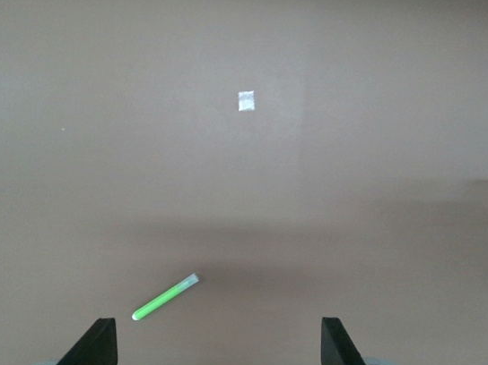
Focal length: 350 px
**Question:** What's the distance to the pen seen at x=165, y=297 from the camera position?
[A] 58 cm [B] 28 cm [C] 120 cm
**Answer:** A

**Question:** depth from camera for pixel x=203, y=323
[A] 60 cm [B] 28 cm [C] 126 cm [D] 266 cm
**Answer:** A

**Question:** Tell me how far into the scene pixel x=440, y=87 sits, measured from the camera.
[A] 55 cm [B] 212 cm [C] 108 cm [D] 417 cm
**Answer:** A

**Question:** pixel x=284, y=248 further than 36 cm from cam
[A] No [B] Yes
**Answer:** B

**Question:** Estimate the camera's range to pixel x=169, y=186.
[A] 137 cm [B] 57 cm [C] 89 cm
**Answer:** B

**Question:** Estimate the camera's range to pixel x=127, y=284.
[A] 59 cm [B] 89 cm [C] 133 cm [D] 40 cm
**Answer:** A

